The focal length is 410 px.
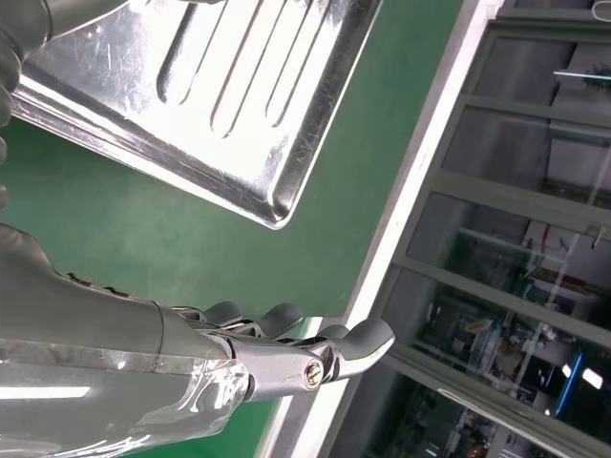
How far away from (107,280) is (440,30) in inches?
23.86

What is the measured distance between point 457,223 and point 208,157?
2504 millimetres

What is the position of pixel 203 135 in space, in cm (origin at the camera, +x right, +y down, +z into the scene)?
(-6.2, -5.7, 24.9)

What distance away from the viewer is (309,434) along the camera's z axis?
2.43m

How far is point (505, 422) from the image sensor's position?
83.69 inches

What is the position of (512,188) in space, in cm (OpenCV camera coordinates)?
(114.9, -22.6, 235.5)

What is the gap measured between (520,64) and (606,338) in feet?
5.12

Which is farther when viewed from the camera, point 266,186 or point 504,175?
point 504,175

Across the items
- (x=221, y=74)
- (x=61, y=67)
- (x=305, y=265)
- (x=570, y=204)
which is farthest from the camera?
(x=570, y=204)

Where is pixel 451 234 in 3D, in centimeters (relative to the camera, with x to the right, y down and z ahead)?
(88.4, 3.3, 256.2)

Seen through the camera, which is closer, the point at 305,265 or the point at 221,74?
the point at 221,74

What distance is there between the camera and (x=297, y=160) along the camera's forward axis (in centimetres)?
32.2

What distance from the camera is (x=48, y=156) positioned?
253 millimetres

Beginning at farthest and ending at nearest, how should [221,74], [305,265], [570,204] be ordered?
[570,204]
[305,265]
[221,74]

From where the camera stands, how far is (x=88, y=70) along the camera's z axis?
0.19 meters

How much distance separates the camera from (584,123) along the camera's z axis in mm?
2225

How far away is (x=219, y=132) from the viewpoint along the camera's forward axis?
10.18 inches

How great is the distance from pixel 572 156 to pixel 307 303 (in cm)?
232.8

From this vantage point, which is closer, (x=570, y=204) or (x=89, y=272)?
(x=89, y=272)

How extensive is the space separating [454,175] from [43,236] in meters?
2.50

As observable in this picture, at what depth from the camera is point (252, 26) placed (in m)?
0.26

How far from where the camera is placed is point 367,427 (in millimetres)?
2573

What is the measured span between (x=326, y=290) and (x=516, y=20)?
8.145 ft
